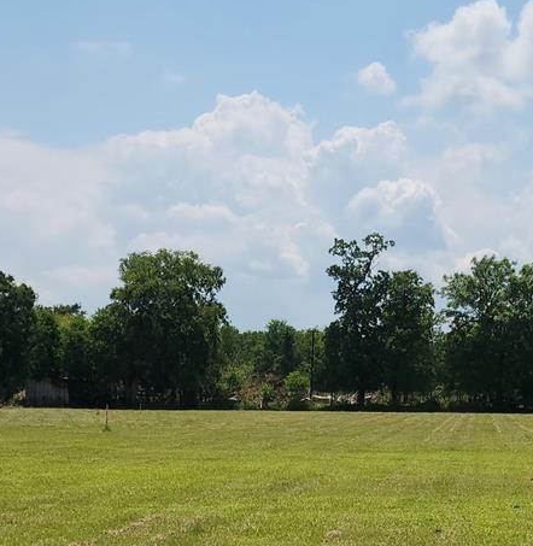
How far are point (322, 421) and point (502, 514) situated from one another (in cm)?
4086

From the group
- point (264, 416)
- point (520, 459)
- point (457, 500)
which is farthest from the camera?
point (264, 416)

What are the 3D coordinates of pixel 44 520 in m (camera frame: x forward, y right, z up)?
(13.13, -3.63, -4.05)

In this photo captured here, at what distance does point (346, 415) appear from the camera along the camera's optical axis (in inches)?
2658

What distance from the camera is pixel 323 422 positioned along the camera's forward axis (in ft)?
171

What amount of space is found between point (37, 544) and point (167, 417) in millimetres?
44596

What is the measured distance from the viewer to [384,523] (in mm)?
12754

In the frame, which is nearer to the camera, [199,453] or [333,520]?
[333,520]

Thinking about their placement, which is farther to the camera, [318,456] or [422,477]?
[318,456]

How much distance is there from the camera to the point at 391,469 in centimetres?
2120

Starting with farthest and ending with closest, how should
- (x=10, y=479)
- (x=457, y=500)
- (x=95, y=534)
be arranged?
(x=10, y=479)
(x=457, y=500)
(x=95, y=534)

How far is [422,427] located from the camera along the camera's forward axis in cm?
4539

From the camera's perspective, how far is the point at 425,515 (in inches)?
534

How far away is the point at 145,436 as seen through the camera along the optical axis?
34445 mm

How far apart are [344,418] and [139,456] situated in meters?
35.7

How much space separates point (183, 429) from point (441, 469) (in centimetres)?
2192

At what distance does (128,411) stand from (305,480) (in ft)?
169

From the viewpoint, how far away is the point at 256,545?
36.3ft

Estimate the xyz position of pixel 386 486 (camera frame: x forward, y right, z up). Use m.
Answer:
(17.57, 2.67, -4.76)

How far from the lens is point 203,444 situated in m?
30.6

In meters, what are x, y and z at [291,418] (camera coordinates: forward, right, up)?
(58.43, 1.81, -10.71)

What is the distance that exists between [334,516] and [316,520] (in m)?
0.49
